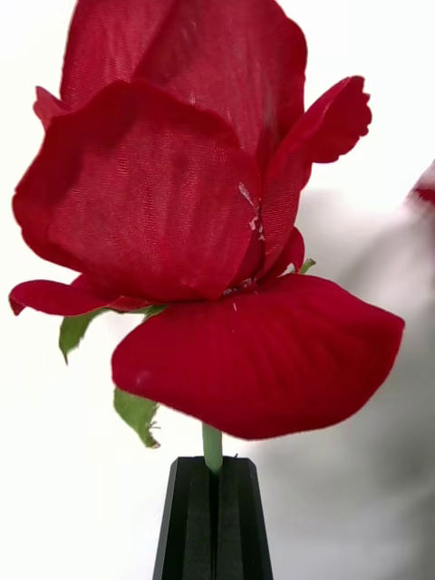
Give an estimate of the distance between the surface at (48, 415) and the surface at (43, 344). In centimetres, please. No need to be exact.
3cm

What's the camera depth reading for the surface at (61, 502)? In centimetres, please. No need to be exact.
15cm

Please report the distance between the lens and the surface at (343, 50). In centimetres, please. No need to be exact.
17cm

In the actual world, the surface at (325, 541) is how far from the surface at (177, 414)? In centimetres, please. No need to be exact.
8cm

